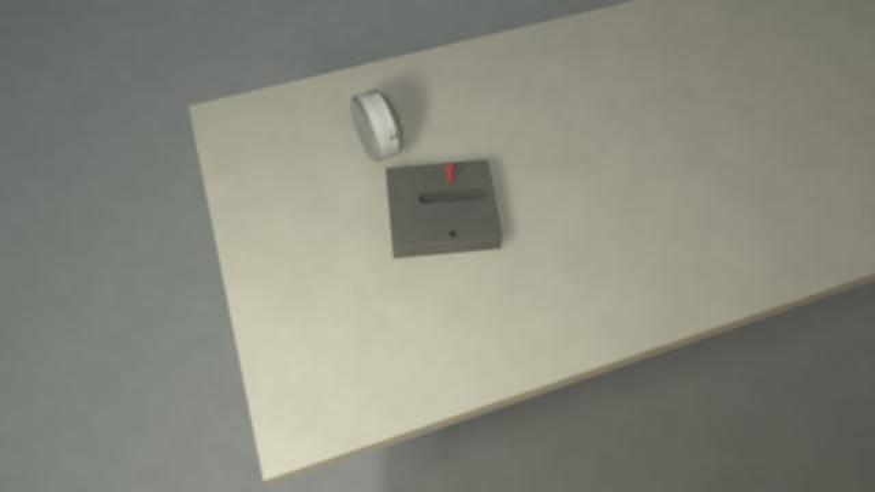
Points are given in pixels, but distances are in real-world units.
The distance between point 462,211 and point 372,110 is 0.160 m.
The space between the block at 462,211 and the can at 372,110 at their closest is 0.014 m.
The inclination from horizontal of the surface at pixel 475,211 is 0 deg.
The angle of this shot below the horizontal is 59 deg.
